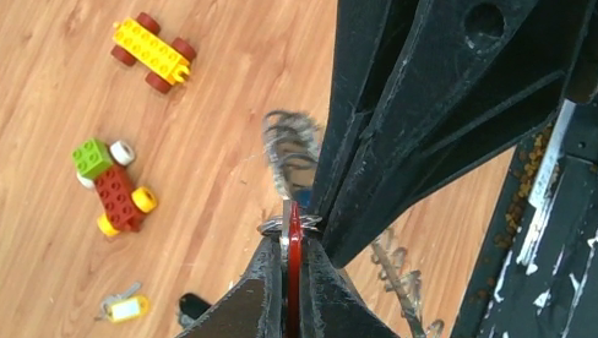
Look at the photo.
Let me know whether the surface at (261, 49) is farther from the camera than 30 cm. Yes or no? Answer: yes
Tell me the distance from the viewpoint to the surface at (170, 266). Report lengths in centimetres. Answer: 55.2 cm
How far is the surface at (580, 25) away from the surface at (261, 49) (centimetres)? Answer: 49.2 cm
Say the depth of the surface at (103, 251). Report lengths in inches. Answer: 22.9 in
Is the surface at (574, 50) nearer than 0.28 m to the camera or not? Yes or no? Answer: yes
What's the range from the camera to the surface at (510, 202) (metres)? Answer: 0.479 m
